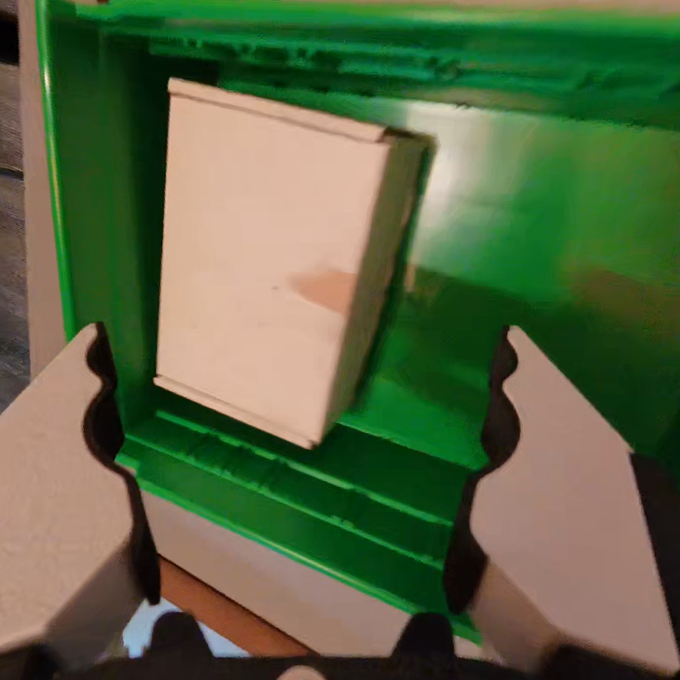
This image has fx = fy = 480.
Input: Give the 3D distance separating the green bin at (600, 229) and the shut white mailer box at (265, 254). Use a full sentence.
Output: Measured point to point, the green bin at (600, 229) and the shut white mailer box at (265, 254) are 15.0 centimetres apart.
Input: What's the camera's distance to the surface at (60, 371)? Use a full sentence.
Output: Along the camera's viewing axis, the surface at (60, 371) is 10.2 centimetres out.
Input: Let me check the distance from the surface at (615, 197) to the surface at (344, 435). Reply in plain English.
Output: Straight-line distance, the surface at (615, 197) to the surface at (344, 435): 18.2 centimetres.
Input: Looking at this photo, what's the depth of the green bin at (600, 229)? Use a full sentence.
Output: Relative to the camera, the green bin at (600, 229) sits at a depth of 22.7 centimetres.
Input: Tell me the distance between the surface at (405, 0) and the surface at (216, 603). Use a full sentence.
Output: The straight-line distance between the surface at (405, 0) and the surface at (216, 603) is 44.4 centimetres.
